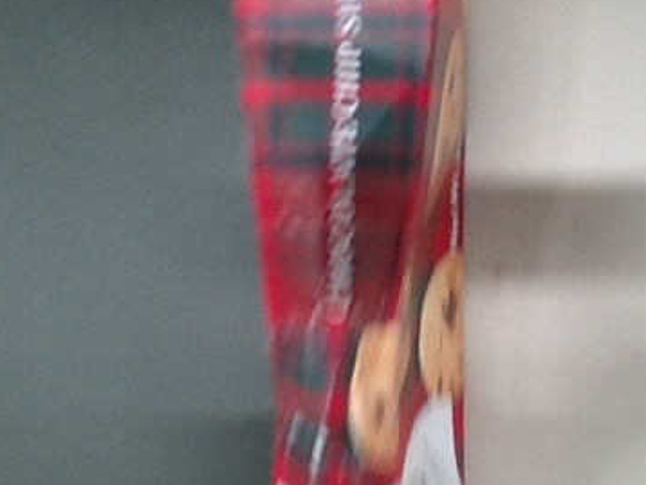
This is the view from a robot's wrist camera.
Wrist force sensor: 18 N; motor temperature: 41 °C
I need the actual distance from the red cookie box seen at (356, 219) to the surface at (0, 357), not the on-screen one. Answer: Roughly 7 inches.
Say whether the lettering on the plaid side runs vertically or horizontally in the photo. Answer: The lettering runs vertically.
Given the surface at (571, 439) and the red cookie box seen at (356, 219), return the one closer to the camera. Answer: The red cookie box seen at (356, 219) is the nearer one.
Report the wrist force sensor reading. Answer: The wrist force sensor reads 18 N.
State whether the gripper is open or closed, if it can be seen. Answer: Can't tell from this photo
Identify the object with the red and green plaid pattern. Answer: It is a package of chocolate chip shortbread cookies, or something similar.
